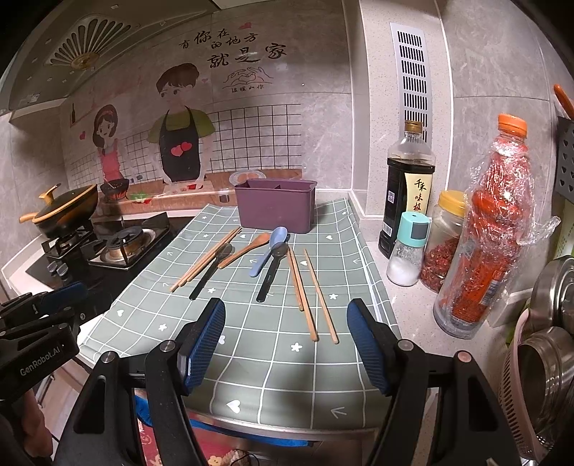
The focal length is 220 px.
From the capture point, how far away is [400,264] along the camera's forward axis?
1.076 ft

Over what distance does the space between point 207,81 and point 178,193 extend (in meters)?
0.39

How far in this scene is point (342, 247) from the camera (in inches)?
17.74

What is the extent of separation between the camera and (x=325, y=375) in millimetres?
209

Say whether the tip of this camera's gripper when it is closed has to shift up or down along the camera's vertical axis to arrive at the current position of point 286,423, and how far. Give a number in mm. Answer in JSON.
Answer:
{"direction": "down", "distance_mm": 136}

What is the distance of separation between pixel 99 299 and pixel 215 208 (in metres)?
0.44

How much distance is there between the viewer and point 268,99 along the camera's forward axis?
0.52 metres

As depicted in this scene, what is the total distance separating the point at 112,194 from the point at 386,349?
1.07 m

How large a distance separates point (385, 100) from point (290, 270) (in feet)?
1.25

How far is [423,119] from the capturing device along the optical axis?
1.094ft

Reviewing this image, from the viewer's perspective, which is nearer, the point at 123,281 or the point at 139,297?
the point at 139,297

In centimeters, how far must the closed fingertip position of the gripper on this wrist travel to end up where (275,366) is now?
14.4

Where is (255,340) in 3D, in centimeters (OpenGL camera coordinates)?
(-4.0, -12.5, -26.4)

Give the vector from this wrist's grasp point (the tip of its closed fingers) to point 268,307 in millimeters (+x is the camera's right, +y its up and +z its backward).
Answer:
(-27, -58, -188)

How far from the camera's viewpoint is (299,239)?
1.602ft

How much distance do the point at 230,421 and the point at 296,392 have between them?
0.08m

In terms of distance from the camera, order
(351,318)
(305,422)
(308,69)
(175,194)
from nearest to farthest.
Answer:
(351,318)
(305,422)
(308,69)
(175,194)

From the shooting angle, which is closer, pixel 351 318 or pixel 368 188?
pixel 351 318

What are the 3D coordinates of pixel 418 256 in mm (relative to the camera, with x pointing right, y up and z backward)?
(212, -21, -308)

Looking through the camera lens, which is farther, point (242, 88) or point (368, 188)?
point (242, 88)

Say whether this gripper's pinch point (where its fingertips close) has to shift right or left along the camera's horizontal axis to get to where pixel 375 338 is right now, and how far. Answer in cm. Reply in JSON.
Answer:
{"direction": "right", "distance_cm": 3.5}

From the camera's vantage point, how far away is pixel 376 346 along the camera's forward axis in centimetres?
7.5

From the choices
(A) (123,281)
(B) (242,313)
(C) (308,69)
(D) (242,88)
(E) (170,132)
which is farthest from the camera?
(E) (170,132)

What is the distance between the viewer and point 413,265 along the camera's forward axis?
31.5 centimetres

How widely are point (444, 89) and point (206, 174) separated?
70.5cm

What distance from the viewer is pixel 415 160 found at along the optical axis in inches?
12.04

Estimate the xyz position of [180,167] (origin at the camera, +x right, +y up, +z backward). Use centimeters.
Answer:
(-35.6, 25.5, -65.4)
